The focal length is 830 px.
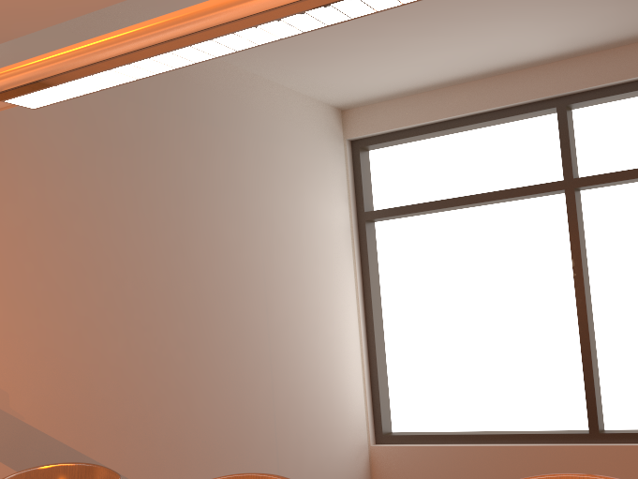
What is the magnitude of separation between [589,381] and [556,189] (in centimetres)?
123

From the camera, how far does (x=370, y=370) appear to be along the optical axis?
5918 millimetres

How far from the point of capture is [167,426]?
401 centimetres

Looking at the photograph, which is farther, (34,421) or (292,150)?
(292,150)

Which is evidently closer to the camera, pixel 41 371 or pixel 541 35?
pixel 41 371

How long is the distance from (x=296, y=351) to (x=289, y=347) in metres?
0.09

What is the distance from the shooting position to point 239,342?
4.61 metres

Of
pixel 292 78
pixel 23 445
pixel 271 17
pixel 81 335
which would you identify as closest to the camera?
pixel 271 17

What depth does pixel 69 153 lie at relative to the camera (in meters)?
3.70

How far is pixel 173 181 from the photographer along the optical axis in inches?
169

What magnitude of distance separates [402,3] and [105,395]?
9.65 feet

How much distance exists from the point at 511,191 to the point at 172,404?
2670mm

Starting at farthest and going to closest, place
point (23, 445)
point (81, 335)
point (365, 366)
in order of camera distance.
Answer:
point (365, 366), point (81, 335), point (23, 445)

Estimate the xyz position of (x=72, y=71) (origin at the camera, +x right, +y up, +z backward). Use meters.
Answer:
(-0.40, 0.27, -1.36)

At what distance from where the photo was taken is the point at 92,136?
384 cm

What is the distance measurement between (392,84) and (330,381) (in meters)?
2.00

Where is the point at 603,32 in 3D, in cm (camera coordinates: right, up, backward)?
(165, 119, -481)

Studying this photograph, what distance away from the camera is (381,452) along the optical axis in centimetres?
575

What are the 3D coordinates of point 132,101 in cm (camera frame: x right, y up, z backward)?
(-91, 67, -411)

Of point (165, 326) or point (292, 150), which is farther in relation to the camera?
point (292, 150)

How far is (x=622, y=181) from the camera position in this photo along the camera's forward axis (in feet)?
16.8

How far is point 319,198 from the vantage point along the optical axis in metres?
5.60

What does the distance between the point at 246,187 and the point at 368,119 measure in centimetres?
146
